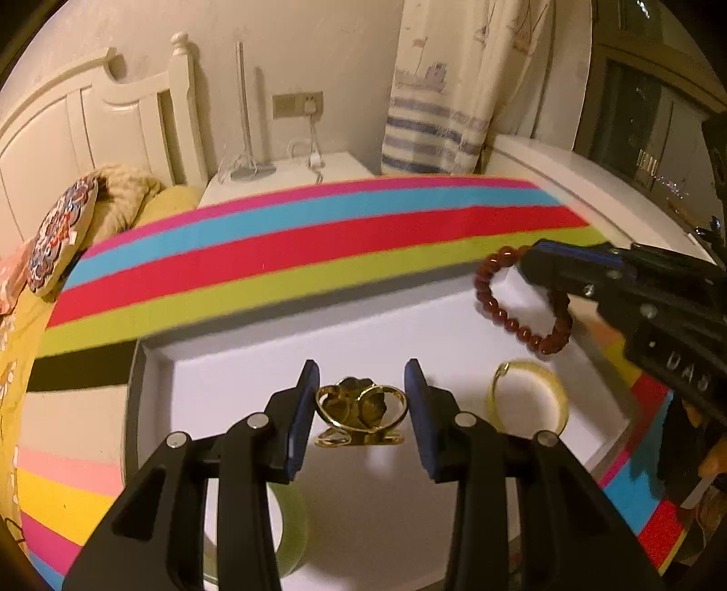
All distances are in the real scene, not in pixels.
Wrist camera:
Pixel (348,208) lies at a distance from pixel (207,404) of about 25.1 centimetres.
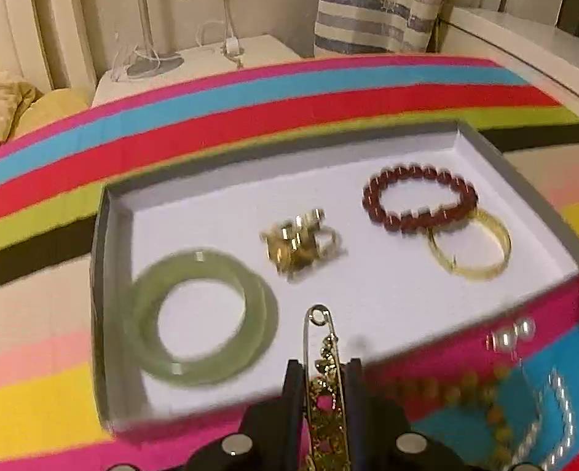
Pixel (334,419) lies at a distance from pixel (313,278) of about 11.2 centimetres.
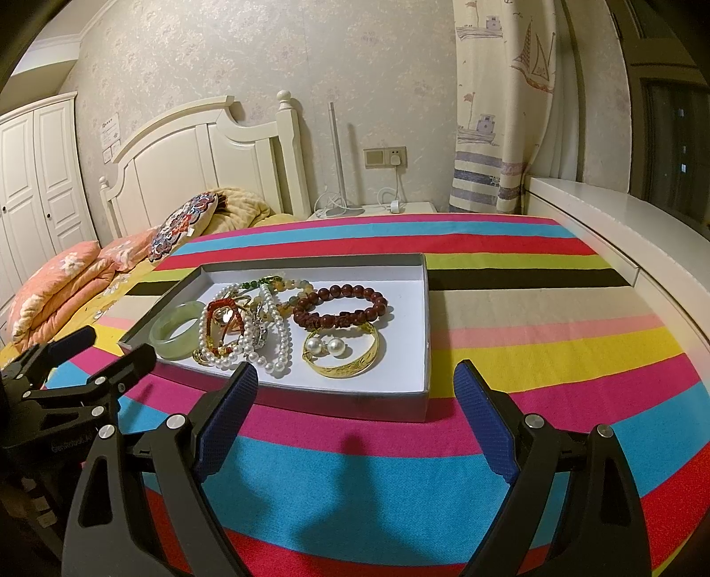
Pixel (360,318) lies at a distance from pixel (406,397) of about 9.1 centimetres.
